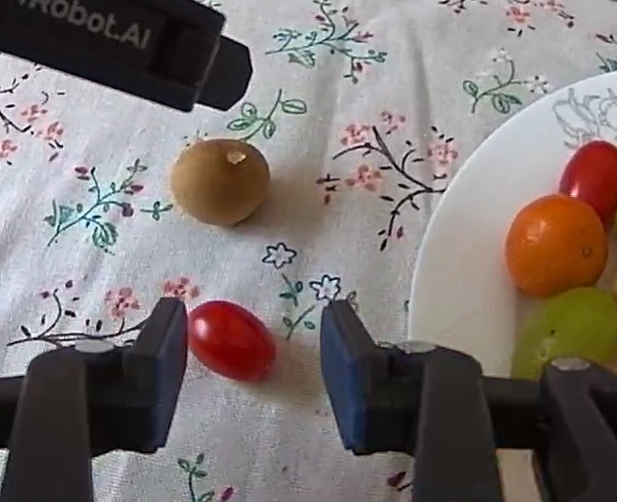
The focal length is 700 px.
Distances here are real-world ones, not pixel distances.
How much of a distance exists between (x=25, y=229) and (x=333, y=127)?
11.6cm

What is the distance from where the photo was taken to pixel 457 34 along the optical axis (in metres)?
0.278

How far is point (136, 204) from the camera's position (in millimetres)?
238

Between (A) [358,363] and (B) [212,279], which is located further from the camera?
(B) [212,279]

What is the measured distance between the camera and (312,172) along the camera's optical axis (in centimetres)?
24.1

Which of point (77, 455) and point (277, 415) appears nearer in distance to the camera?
point (77, 455)

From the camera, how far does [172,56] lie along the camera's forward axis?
11.8 centimetres

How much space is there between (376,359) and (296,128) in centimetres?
15.7

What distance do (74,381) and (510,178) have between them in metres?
0.169

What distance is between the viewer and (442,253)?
207 millimetres

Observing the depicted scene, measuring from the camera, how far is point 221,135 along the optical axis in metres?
0.254

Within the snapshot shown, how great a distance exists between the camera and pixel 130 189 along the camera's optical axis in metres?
0.242

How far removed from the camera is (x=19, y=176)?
0.817 feet

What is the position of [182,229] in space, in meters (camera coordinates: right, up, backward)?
(-0.041, 0.007, -0.231)

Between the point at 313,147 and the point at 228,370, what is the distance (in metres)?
0.091

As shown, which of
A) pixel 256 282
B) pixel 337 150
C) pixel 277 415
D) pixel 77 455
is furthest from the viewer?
pixel 337 150

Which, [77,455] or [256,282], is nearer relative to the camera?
[77,455]

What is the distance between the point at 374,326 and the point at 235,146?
7.0 centimetres

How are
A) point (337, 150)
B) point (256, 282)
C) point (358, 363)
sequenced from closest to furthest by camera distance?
point (358, 363)
point (256, 282)
point (337, 150)

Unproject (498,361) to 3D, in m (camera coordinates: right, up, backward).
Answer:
(0.052, -0.031, -0.188)

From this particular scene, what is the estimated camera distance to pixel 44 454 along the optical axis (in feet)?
0.230

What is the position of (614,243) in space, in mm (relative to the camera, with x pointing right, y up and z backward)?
(92, 0, -202)

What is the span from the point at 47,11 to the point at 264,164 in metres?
0.125
